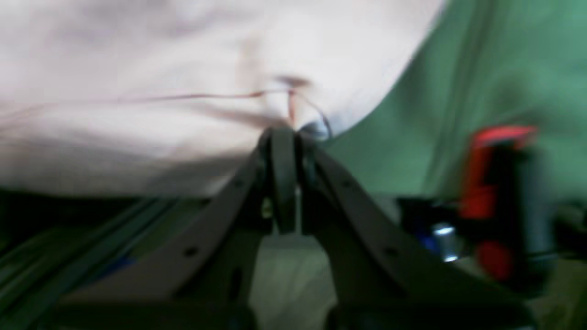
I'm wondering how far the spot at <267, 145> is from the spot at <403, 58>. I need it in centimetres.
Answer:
8.8 centimetres
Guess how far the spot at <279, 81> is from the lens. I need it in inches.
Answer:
4.8 inches
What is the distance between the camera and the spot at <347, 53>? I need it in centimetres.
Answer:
12.5 centimetres
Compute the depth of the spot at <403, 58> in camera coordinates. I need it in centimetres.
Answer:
13.2 centimetres
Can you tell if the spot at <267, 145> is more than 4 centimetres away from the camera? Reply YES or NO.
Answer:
YES
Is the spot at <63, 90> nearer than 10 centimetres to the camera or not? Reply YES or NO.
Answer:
NO
